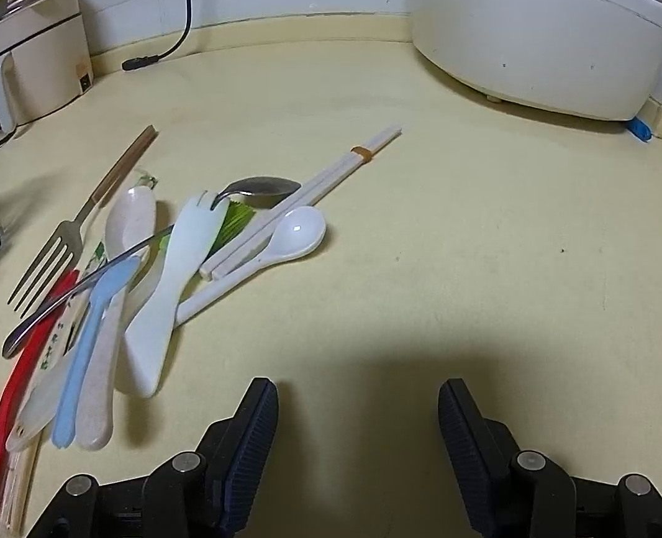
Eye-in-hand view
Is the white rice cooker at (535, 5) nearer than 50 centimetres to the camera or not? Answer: Yes
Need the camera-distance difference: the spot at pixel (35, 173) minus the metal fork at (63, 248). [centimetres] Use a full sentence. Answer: Along the optical axis, the spot at pixel (35, 173) is offset behind the metal fork at (63, 248) by 9.4 centimetres.
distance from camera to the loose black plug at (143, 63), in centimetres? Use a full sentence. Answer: The distance from the camera to the loose black plug at (143, 63) is 50.7 centimetres.
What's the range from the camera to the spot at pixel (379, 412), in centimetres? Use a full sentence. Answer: In this image, the depth of the spot at pixel (379, 412) is roughly 12.4 centimetres.
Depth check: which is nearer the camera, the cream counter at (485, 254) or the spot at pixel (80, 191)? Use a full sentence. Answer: The cream counter at (485, 254) and the spot at pixel (80, 191) differ in depth, and the closer of them is the cream counter at (485, 254).
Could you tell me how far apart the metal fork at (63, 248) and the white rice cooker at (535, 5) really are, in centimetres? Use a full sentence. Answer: The direct distance between the metal fork at (63, 248) and the white rice cooker at (535, 5) works out to 36.5 centimetres.
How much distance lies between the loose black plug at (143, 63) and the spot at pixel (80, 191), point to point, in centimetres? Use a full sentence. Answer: The spot at pixel (80, 191) lies at a distance from the loose black plug at (143, 63) of about 39.8 centimetres.
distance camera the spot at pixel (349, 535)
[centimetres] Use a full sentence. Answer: The spot at pixel (349, 535) is at a depth of 9.4 centimetres.
